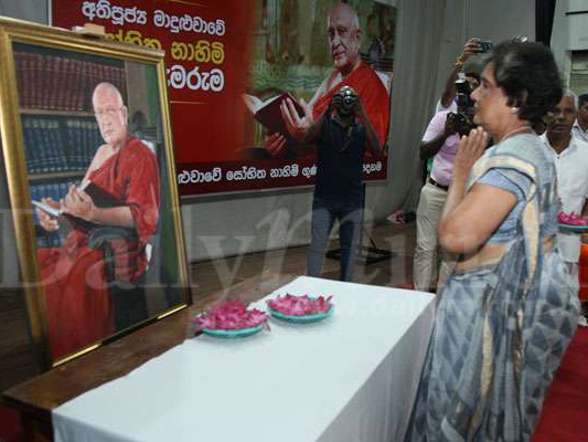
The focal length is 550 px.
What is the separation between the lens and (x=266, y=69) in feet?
14.9

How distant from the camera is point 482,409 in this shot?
4.26 ft

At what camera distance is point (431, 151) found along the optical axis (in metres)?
3.03

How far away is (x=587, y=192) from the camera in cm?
305

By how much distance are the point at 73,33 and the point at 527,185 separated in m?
1.07

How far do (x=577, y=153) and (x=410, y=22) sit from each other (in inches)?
151

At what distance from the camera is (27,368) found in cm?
244

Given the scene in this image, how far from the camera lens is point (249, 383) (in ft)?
3.38

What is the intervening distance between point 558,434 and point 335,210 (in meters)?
1.46

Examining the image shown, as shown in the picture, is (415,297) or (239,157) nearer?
(415,297)

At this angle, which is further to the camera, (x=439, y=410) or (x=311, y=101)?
(x=311, y=101)

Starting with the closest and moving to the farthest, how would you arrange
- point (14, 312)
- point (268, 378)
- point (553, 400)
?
1. point (268, 378)
2. point (553, 400)
3. point (14, 312)

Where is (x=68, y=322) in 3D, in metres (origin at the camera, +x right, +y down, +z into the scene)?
(-0.48, 0.22, 1.18)

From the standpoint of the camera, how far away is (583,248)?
3.41 m

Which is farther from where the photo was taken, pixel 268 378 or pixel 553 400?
pixel 553 400

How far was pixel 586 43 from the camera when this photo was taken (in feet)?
21.2

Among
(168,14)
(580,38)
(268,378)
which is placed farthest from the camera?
(580,38)

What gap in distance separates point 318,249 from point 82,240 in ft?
6.19

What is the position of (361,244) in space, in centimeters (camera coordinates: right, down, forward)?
(57, 20, 460)

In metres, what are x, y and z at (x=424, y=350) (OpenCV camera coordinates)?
(0.39, 0.39, 1.62)

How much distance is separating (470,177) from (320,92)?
396cm

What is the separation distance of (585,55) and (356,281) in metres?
4.73

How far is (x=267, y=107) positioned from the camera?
461 cm
